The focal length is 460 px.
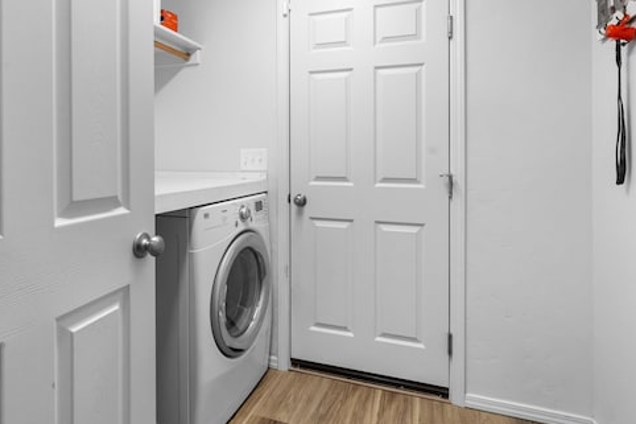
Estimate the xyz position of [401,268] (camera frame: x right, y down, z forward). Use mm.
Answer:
(396, 273, 2196)

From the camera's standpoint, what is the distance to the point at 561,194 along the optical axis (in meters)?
1.95

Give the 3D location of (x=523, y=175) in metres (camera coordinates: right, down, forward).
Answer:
(0.86, -0.15, 2.00)

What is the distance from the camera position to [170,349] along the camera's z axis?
63.6 inches

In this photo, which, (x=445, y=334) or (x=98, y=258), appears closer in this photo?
(x=98, y=258)

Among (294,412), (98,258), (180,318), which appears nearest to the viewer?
(98,258)

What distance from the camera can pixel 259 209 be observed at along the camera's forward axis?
2.16 meters

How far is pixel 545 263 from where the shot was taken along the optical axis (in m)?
1.97

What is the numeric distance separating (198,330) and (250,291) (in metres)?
0.53

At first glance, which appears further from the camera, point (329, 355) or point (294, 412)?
point (329, 355)

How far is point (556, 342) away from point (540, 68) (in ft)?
3.75

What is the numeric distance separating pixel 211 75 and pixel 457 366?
1918mm

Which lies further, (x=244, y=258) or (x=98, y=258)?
(x=244, y=258)

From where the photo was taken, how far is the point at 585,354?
6.31 feet

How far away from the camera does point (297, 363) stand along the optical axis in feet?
7.80

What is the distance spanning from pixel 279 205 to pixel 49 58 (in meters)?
1.64

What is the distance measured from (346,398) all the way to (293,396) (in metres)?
0.25

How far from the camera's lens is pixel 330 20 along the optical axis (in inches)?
89.4

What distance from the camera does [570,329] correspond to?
1941mm

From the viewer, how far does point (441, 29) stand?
83.1 inches

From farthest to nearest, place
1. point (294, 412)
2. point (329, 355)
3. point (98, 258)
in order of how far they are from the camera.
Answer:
point (329, 355) > point (294, 412) > point (98, 258)

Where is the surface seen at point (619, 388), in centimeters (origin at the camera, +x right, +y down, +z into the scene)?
(105, 62, 162)

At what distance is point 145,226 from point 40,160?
33cm
